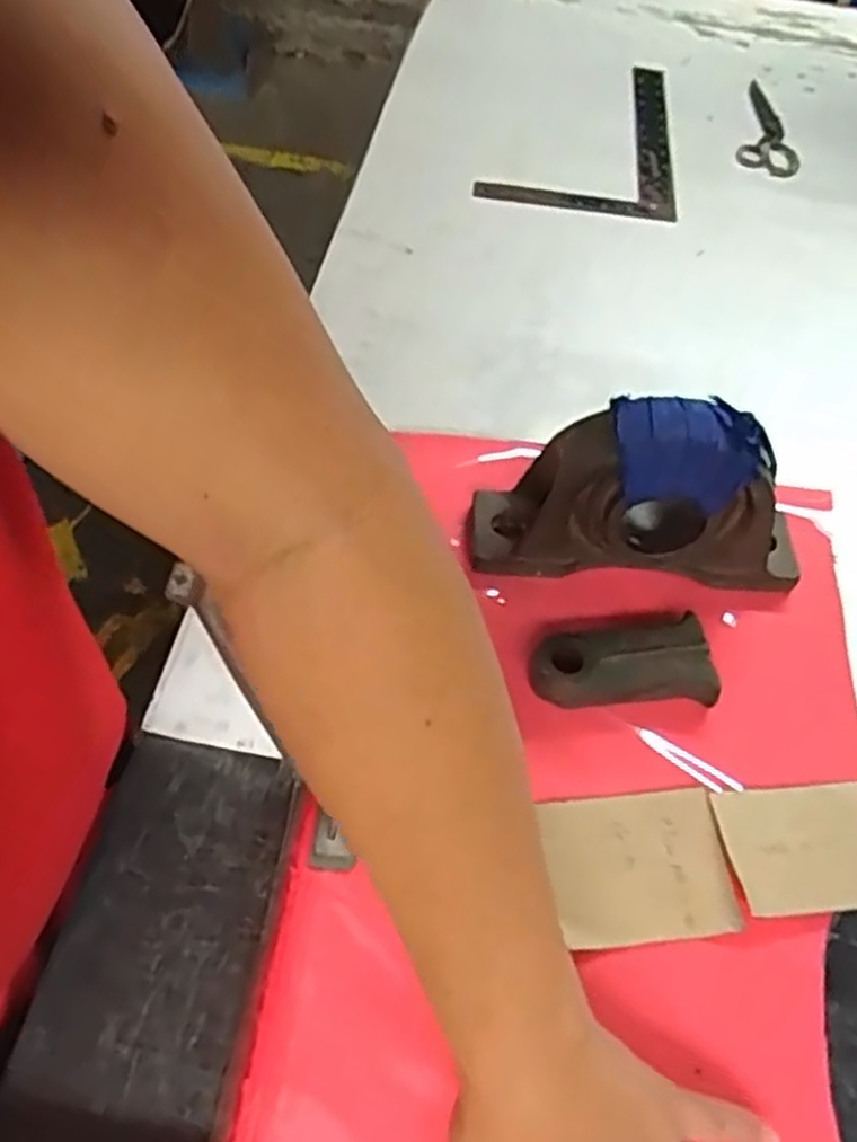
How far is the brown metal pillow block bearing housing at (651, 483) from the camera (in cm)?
53.0
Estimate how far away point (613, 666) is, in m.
0.501
